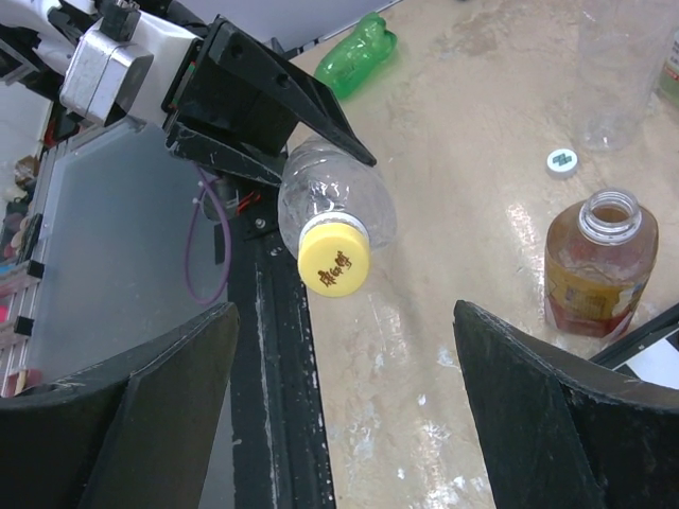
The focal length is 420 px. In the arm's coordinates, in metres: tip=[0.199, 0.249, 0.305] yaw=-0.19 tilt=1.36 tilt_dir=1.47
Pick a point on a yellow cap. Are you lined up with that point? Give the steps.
Yellow cap: at (333, 262)
Where the gripper would land, going straight down: (469, 406)
Offset right in the picture: about -0.005 m
Offset up in the picture: about 0.022 m
Picture right, in the arm's axes = (cos(yaw), sin(yaw)) = (cos(-0.19), sin(-0.19)) = (0.982, -0.189)
Picture up, in the arm's axes = (-sin(yaw), cos(yaw)) = (0.189, 0.982)
Move = offset right * picture right + offset up * picture up = -0.005 * (0.982, -0.189) + 0.022 * (0.189, 0.982) = (-0.001, 0.023) m
Goal = tip + move = (0.199, 0.249) + (-0.001, 0.023) = (0.198, 0.272) m
Length of the move = sqrt((-0.001)^2 + 0.023^2) = 0.023 m
Lined up (within 0.02 m)? 0.023 >= 0.02, so no
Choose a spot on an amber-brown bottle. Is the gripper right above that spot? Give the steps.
Amber-brown bottle: at (602, 241)
Where the gripper would land, going straight down: (469, 406)
Offset right in the picture: about 0.110 m
Offset up in the picture: about 0.066 m
Picture right, in the arm's axes = (cos(yaw), sin(yaw)) = (cos(-0.19), sin(-0.19)) = (0.982, -0.189)
Picture up, in the arm's axes = (-sin(yaw), cos(yaw)) = (0.189, 0.982)
Move = offset right * picture right + offset up * picture up = 0.110 * (0.982, -0.189) + 0.066 * (0.189, 0.982) = (0.120, 0.044) m
Goal = tip + move = (0.199, 0.249) + (0.120, 0.044) = (0.319, 0.293) m
Length of the move = sqrt(0.120^2 + 0.044^2) = 0.128 m
Lined up (within 0.02 m)? 0.128 >= 0.02, so no
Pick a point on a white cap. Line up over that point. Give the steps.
White cap: at (562, 161)
Where the gripper would land, going straight down: (469, 406)
Offset right in the picture: about 0.128 m
Offset up in the picture: about 0.233 m
Picture right, in the arm's axes = (cos(yaw), sin(yaw)) = (cos(-0.19), sin(-0.19)) = (0.982, -0.189)
Picture up, in the arm's axes = (-sin(yaw), cos(yaw)) = (0.189, 0.982)
Move = offset right * picture right + offset up * picture up = 0.128 * (0.982, -0.189) + 0.233 * (0.189, 0.982) = (0.170, 0.205) m
Goal = tip + move = (0.199, 0.249) + (0.170, 0.205) = (0.369, 0.454) m
Length of the move = sqrt(0.170^2 + 0.205^2) = 0.266 m
Already lined up (within 0.02 m)? 0.266 >= 0.02, so no
